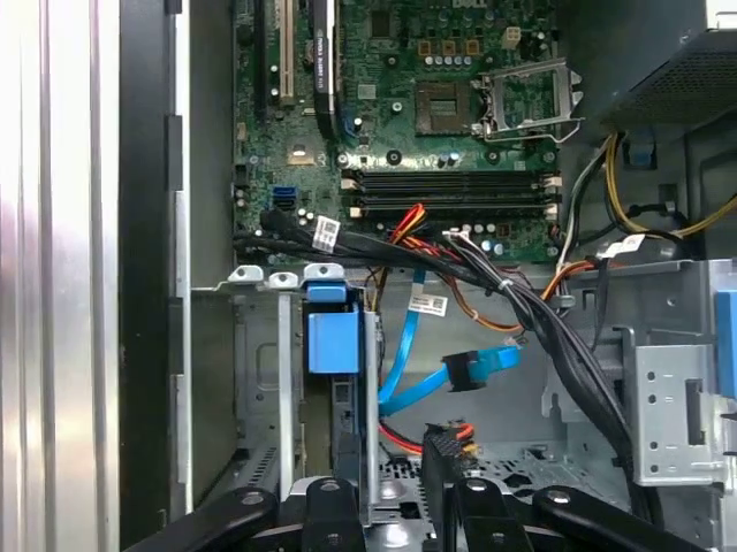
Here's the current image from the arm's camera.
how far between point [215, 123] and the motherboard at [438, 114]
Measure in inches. My estimate is 6.4 in.
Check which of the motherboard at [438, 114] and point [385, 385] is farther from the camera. the motherboard at [438, 114]
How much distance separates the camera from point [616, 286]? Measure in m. Approximately 0.269 m.
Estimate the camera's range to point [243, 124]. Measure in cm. Close to 34.1 cm.
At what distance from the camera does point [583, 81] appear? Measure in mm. That's 319 mm.
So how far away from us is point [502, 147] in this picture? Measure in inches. I'd say 13.7 in.
